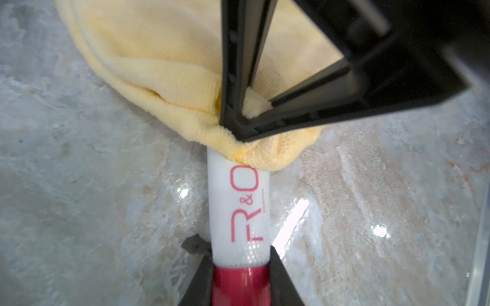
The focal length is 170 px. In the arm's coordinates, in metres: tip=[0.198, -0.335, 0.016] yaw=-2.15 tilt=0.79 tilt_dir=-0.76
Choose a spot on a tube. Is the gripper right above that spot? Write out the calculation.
Tube: pixel (237, 183)
Spot straight below the gripper: (242, 250)
Offset right in the image ≈ -0.006 m
Offset up in the image ≈ 0.032 m
Image right, in the arm's axes = (cos(yaw), sin(yaw)) = (cos(-2.15), sin(-2.15)) = (-0.547, -0.837)
Image up, in the arm's axes = (-sin(yaw), cos(yaw)) = (0.837, -0.547)
Move = offset right * image right + offset up * image up = -0.006 * (-0.547, -0.837) + 0.032 * (0.837, -0.547) = (0.030, -0.012) m
Target = tip + move = (0.198, -0.335) + (0.030, -0.012) = (0.228, -0.347) m
Distance to move = sqrt(0.030^2 + (-0.012)^2) = 0.032 m
Lined up (within 0.02 m)? 0.032 >= 0.02, so no
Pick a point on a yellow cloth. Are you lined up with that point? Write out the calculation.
Yellow cloth: pixel (148, 45)
Spot straight below the gripper: (242, 250)
Offset right in the image ≈ -0.055 m
Offset up in the image ≈ 0.101 m
Image right, in the arm's axes = (cos(yaw), sin(yaw)) = (cos(-2.15), sin(-2.15)) = (-0.547, -0.837)
Image up, in the arm's axes = (-sin(yaw), cos(yaw)) = (0.837, -0.547)
Move = offset right * image right + offset up * image up = -0.055 * (-0.547, -0.837) + 0.101 * (0.837, -0.547) = (0.115, -0.009) m
Target = tip + move = (0.198, -0.335) + (0.115, -0.009) = (0.313, -0.344) m
Distance to move = sqrt(0.115^2 + (-0.009)^2) = 0.115 m
Lined up (within 0.02 m)? 0.115 >= 0.02, so no
